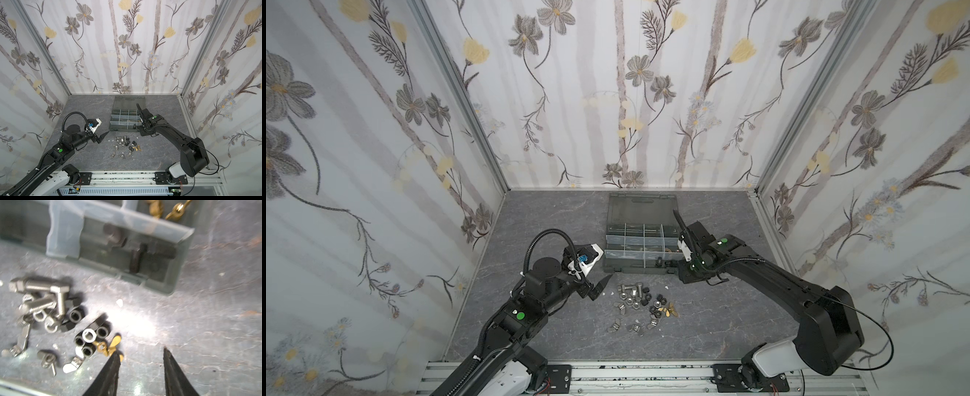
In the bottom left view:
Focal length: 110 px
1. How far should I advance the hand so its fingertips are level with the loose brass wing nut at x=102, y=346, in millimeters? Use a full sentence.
For the fingertips to be even with the loose brass wing nut at x=102, y=346, the arm must advance 80 millimeters.
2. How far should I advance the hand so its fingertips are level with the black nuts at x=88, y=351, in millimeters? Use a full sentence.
For the fingertips to be even with the black nuts at x=88, y=351, the arm must advance 79 millimeters.
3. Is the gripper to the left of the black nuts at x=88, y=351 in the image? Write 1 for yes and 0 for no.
0
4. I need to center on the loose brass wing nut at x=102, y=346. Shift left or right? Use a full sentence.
To bring the tool in line with the loose brass wing nut at x=102, y=346, nudge it left.
